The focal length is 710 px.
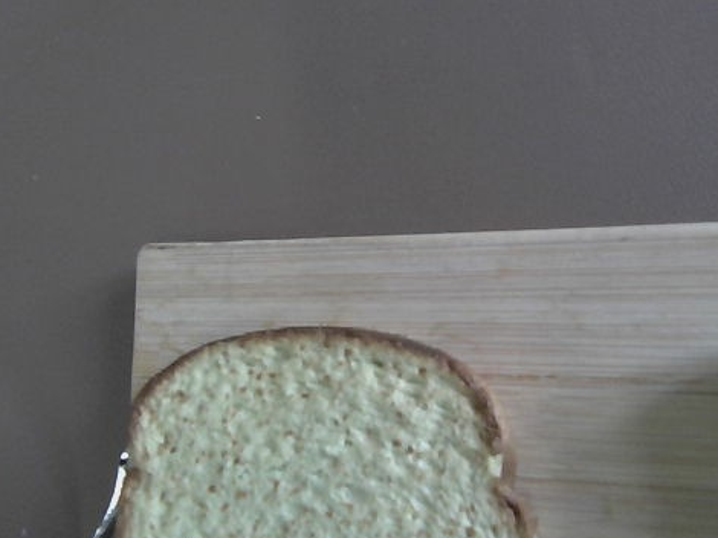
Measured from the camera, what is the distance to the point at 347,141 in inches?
8.69

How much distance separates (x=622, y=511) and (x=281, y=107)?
0.155 m

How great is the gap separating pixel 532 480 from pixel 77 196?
0.180 metres

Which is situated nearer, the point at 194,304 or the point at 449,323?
the point at 449,323

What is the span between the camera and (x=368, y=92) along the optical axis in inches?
8.68

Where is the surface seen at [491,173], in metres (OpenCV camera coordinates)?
(0.038, -0.028, 0.204)

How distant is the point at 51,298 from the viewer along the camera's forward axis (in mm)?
251

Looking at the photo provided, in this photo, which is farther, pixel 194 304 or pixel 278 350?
pixel 194 304

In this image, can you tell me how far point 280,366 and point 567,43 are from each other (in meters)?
0.122

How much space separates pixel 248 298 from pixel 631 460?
11.2cm

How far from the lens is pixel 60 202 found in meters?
0.255

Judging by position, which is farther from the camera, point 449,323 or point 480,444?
point 449,323

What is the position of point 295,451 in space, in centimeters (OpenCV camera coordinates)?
(-1.6, 4.5, 17.5)

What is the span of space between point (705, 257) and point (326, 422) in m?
0.101

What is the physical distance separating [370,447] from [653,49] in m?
0.132

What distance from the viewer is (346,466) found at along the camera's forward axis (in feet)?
0.560

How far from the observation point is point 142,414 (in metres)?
0.191

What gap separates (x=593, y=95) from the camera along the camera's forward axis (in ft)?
0.646

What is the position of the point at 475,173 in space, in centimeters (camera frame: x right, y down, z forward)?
(3.4, -2.8, 20.5)

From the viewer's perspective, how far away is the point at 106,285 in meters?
0.244

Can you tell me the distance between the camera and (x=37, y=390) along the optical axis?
0.813ft

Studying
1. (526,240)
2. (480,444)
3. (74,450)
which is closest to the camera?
(480,444)

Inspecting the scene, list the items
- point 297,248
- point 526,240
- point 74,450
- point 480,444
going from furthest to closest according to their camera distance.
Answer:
point 74,450 > point 297,248 > point 526,240 > point 480,444
